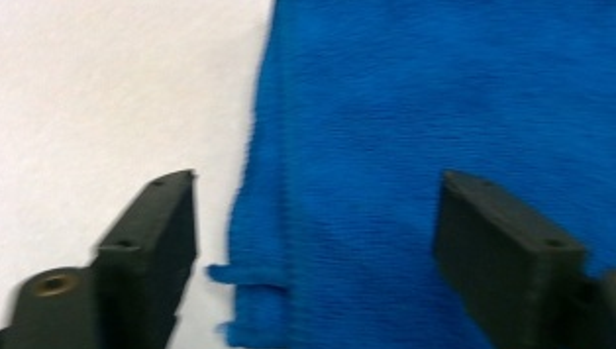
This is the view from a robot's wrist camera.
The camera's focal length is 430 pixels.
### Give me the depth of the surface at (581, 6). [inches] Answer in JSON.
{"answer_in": 6.8}

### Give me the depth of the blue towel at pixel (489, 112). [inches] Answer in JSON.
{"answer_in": 5.9}

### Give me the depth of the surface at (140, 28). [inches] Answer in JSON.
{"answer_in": 7.8}

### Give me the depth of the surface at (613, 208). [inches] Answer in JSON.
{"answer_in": 5.3}

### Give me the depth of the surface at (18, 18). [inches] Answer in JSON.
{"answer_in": 8.1}

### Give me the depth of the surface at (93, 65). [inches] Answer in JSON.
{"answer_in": 7.4}

